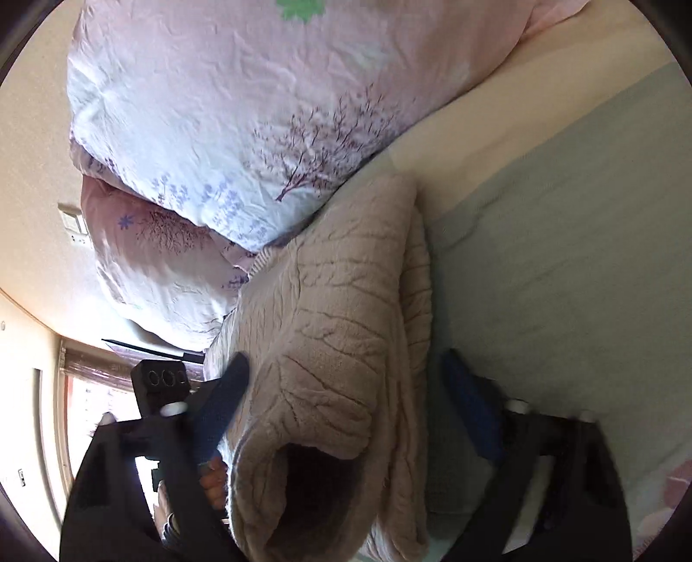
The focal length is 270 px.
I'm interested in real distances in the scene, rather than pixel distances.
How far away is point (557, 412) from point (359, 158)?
193 mm

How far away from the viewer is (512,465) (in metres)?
0.049

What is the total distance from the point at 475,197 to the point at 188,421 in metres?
0.150

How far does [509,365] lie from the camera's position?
0.089m

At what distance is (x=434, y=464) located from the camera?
103 mm

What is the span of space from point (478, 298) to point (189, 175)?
0.245 metres

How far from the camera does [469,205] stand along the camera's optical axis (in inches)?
4.51

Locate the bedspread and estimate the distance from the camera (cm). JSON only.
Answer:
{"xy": [562, 260], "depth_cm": 7.6}

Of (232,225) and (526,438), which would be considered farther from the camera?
(232,225)

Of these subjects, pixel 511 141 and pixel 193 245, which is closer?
pixel 511 141

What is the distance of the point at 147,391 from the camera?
215 millimetres

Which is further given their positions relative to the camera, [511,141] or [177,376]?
[177,376]

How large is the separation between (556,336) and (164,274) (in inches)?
18.16

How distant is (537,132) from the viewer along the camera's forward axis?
8.3cm

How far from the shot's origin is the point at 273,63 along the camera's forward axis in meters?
0.105

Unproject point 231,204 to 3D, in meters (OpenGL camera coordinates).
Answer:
(-0.115, 0.079, -0.241)

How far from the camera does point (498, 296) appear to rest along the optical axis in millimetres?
99

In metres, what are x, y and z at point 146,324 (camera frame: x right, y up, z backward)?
(-0.458, -0.095, -0.482)
